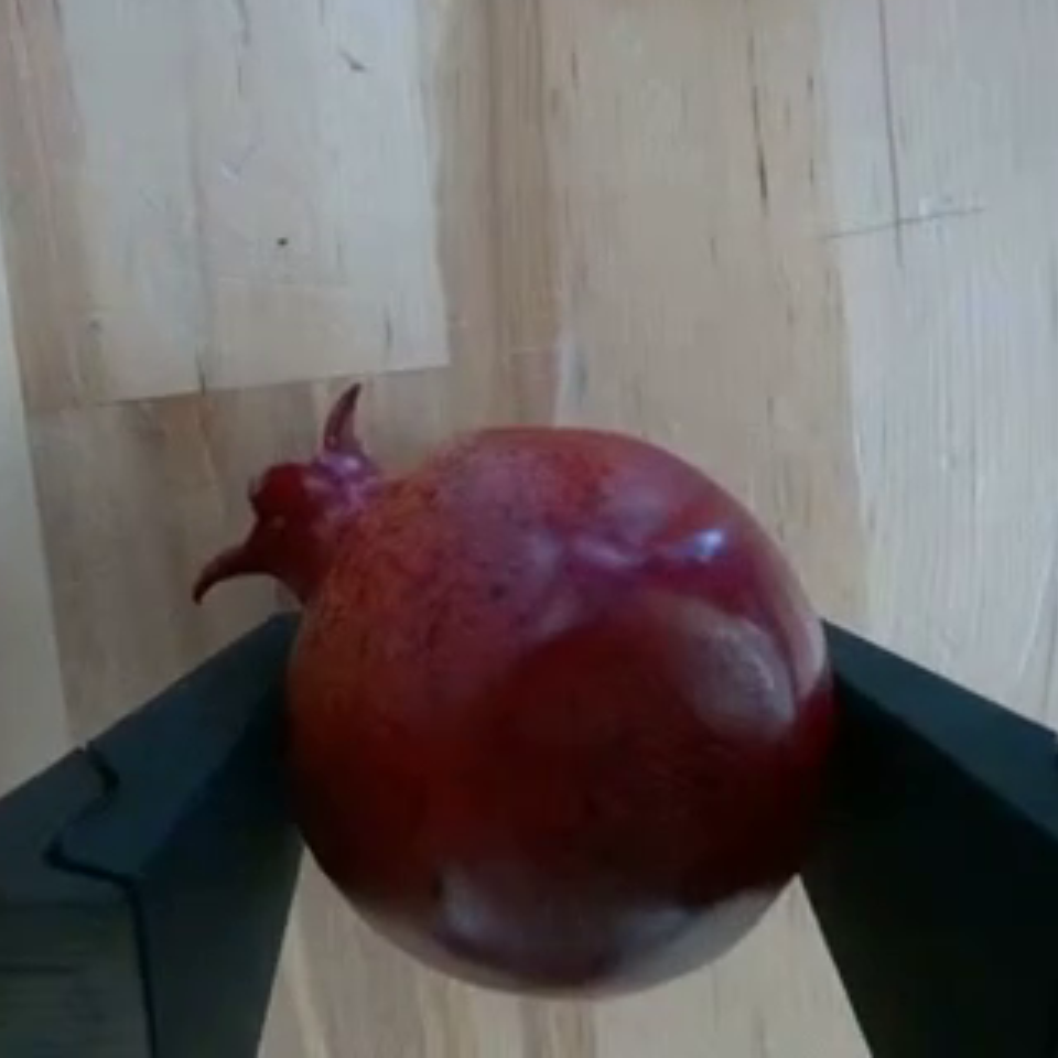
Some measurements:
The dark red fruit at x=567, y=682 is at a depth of 81 mm.
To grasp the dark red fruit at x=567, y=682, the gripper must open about 58 mm.
